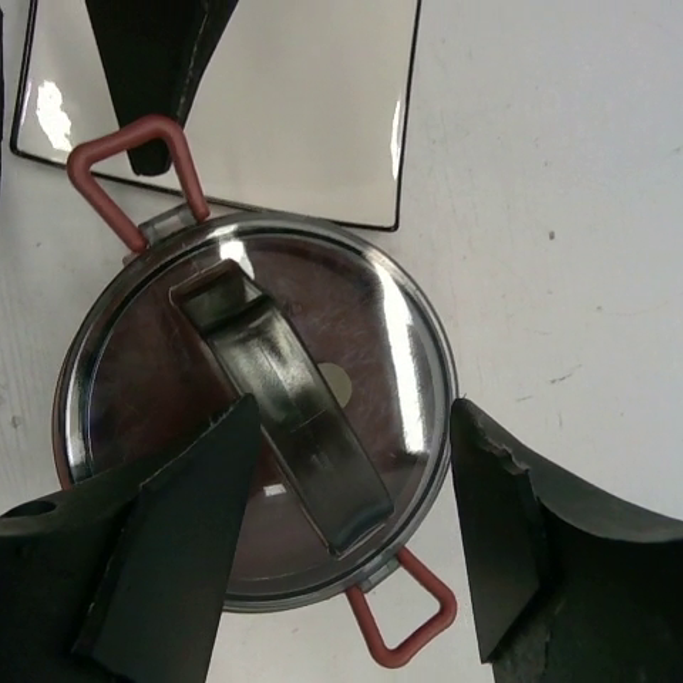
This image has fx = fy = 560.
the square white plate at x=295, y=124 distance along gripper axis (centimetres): 24.3
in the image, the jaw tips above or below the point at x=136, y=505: above
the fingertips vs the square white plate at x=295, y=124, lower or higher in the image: lower
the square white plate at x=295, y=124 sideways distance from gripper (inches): left 1.8
